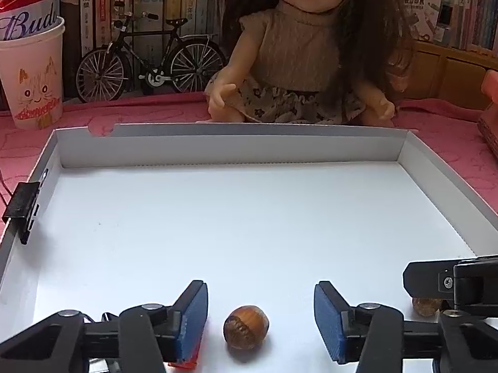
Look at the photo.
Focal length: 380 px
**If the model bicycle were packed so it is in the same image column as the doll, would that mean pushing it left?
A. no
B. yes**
A

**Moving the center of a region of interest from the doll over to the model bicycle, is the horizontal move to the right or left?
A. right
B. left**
B

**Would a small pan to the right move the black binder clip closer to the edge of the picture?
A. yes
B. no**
A

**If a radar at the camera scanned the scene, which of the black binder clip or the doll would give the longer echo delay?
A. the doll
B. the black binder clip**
A

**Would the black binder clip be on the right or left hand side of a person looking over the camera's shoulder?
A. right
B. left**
B

